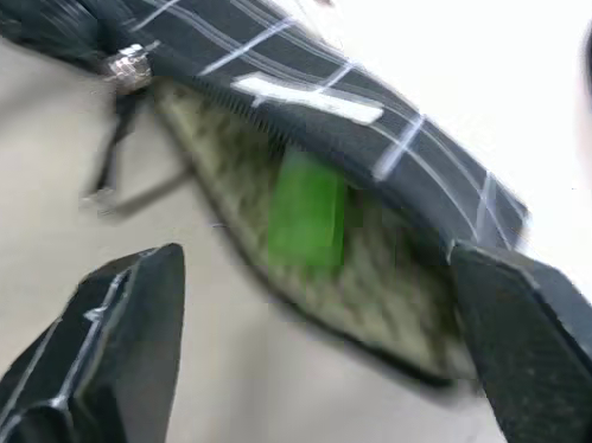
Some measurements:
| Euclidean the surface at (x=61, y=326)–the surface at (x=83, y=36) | 98 millimetres |
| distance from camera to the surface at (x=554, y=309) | 68 millimetres |
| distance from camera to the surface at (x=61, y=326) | 62 millimetres |
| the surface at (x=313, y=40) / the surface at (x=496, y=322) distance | 133 millimetres |
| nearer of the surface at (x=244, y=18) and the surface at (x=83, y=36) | the surface at (x=83, y=36) |
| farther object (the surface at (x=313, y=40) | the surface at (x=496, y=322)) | the surface at (x=313, y=40) |
